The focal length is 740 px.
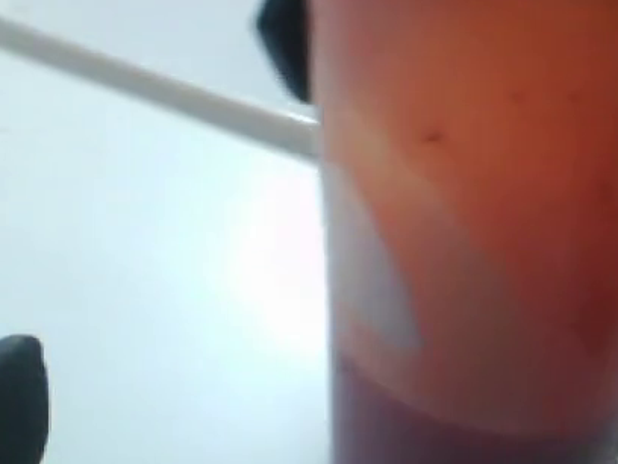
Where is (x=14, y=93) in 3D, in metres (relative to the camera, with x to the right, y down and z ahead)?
(-0.125, -0.059, 0.325)

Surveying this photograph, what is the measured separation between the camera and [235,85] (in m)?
0.337

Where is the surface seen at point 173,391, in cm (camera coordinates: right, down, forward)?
(-3.9, 4.6, 22.0)

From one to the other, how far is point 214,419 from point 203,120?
14.5 centimetres

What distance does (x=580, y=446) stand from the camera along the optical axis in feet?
0.469

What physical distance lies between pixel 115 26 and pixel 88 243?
0.149m

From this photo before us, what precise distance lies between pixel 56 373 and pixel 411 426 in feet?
0.392

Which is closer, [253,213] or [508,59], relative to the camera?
[508,59]

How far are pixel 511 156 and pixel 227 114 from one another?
0.766 feet

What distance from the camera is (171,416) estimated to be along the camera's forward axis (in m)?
0.214

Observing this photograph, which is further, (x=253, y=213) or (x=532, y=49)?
(x=253, y=213)

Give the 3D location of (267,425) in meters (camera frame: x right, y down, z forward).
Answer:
(-0.012, 0.055, 0.213)

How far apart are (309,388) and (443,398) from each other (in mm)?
90

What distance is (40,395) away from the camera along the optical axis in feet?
0.343

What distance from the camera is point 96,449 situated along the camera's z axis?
20.6 centimetres

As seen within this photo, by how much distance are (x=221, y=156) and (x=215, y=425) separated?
0.122 meters

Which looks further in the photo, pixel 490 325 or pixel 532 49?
pixel 490 325

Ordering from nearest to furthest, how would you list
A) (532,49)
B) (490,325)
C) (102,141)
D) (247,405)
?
(532,49) < (490,325) < (247,405) < (102,141)

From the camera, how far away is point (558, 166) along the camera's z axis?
0.322 feet

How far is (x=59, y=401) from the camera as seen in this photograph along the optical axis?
0.216 metres

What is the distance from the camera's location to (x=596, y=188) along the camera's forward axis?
99mm

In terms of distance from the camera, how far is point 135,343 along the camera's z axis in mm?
232

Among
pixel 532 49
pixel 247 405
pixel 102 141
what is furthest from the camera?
pixel 102 141
